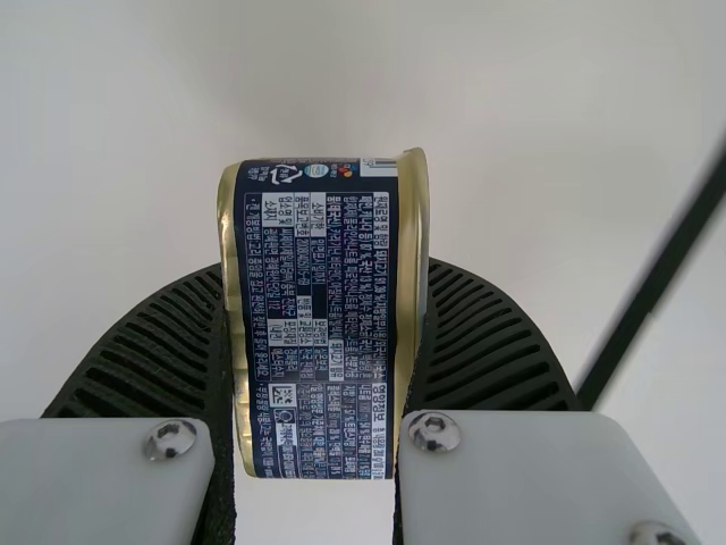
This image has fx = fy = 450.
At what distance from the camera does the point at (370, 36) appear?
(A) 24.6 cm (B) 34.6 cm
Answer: (A) 24.6 cm
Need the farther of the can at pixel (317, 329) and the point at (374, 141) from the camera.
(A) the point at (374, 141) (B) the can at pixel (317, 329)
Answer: (A) the point at (374, 141)
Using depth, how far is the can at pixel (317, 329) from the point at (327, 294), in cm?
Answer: 0.9 cm
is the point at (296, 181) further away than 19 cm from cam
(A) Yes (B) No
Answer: (B) No
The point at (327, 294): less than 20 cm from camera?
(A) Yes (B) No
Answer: (A) Yes
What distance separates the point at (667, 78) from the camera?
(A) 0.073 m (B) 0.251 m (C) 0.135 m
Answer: (B) 0.251 m
